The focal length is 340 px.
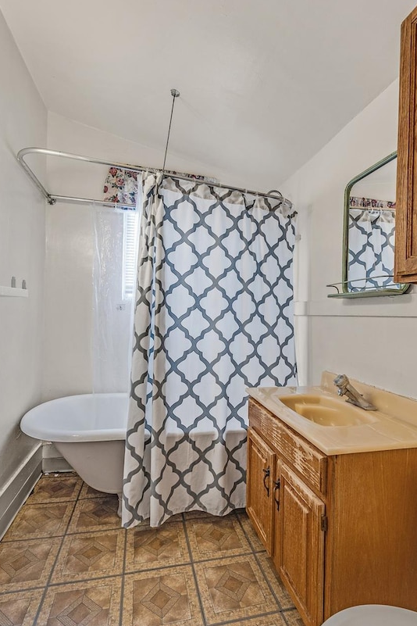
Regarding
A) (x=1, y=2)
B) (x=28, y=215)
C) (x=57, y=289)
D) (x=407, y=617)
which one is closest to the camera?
(x=407, y=617)

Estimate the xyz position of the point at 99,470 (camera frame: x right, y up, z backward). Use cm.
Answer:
(-64, -93, -197)

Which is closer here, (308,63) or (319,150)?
(308,63)

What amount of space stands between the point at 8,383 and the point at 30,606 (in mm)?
1091

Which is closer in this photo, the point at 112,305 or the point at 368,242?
the point at 368,242

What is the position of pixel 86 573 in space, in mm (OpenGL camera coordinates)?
(-573, -1223, -1567)

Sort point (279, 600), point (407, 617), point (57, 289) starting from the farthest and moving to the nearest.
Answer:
point (57, 289), point (279, 600), point (407, 617)

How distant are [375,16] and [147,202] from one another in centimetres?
123

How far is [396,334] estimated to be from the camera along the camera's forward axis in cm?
143

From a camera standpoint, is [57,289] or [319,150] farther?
[57,289]

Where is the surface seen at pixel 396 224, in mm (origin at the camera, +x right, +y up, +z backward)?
(593, 277, -1078)

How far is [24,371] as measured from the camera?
2.27 meters

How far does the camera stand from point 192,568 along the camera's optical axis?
1.60 meters

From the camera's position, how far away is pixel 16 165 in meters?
2.05

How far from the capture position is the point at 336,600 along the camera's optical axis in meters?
1.05

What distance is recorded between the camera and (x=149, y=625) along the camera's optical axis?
130cm

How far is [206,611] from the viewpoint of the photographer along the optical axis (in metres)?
1.36

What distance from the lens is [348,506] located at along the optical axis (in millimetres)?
1057

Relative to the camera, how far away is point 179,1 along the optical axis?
4.70 feet

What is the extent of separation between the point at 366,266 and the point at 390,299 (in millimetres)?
238

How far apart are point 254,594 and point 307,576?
0.46m

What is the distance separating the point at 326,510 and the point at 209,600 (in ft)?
2.59

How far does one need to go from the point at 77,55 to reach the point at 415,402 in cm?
245
